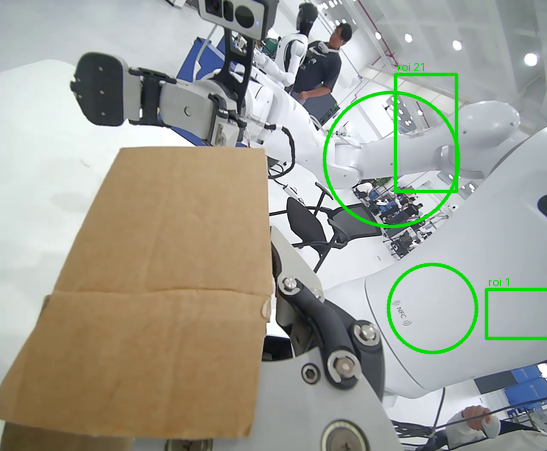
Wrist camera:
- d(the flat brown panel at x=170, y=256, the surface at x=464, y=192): 7292 millimeters
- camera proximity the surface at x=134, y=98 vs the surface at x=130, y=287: the surface at x=130, y=287
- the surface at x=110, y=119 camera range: 180 millimeters
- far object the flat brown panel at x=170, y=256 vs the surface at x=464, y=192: the surface at x=464, y=192
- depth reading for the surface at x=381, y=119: 5622 millimeters
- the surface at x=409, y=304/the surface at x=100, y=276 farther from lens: the surface at x=409, y=304
